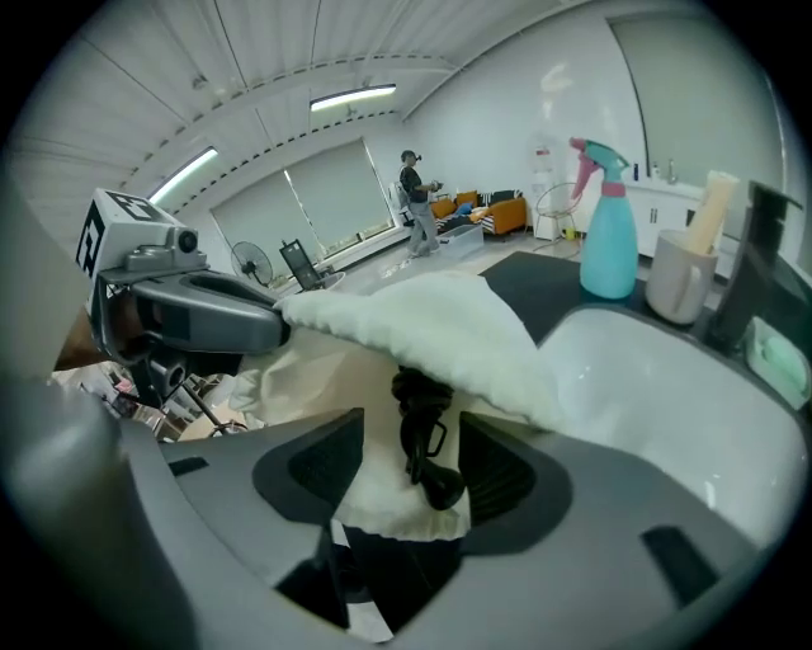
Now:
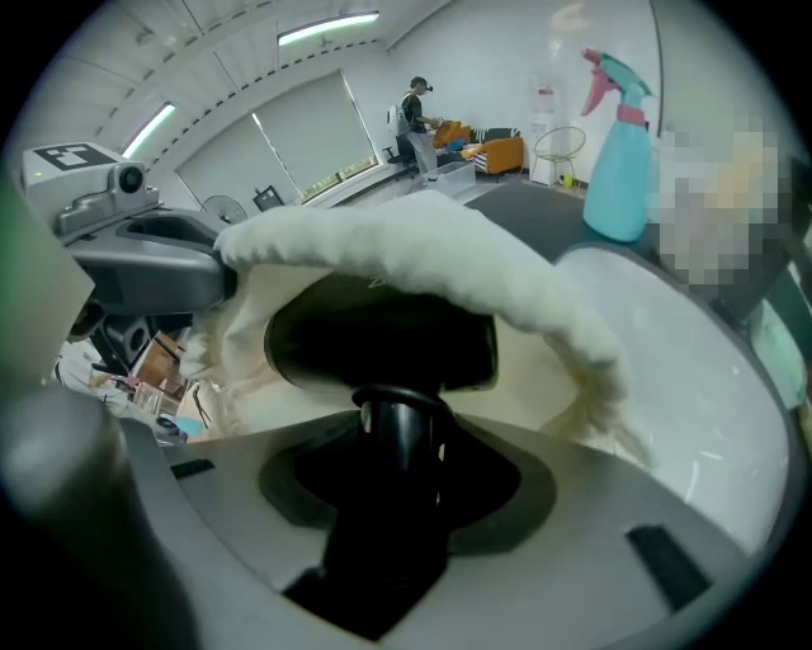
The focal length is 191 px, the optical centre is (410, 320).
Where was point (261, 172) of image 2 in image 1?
[289, 225]
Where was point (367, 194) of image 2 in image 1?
[385, 254]
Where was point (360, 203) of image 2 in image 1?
[379, 262]
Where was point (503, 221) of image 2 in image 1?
[507, 292]
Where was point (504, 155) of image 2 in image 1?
[509, 216]
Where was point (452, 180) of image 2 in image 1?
[462, 242]
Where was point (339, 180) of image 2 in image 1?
[359, 240]
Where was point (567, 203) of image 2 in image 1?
[564, 270]
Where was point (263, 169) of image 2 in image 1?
[290, 222]
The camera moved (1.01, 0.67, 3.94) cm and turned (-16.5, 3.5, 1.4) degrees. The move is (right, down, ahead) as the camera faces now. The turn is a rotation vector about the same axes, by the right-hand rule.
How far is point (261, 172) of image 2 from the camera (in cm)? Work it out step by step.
Match in image 1: (289, 225)
Lens distortion: too large to triangulate
Depth ≈ 238.5 cm
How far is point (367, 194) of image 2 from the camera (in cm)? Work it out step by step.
Match in image 1: (385, 254)
Lens distortion: too large to triangulate
Depth ≈ 327.0 cm
